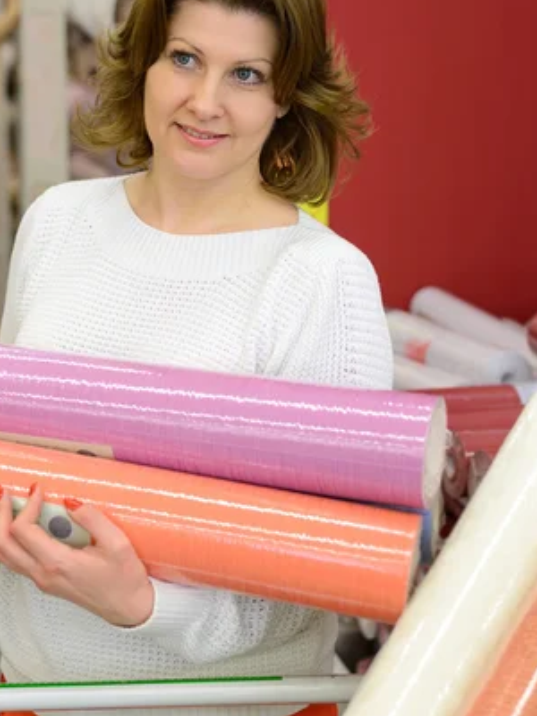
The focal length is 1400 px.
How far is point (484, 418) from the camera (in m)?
2.115
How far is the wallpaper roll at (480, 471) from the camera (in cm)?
163.3
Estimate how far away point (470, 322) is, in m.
2.900
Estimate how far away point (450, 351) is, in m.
2.705
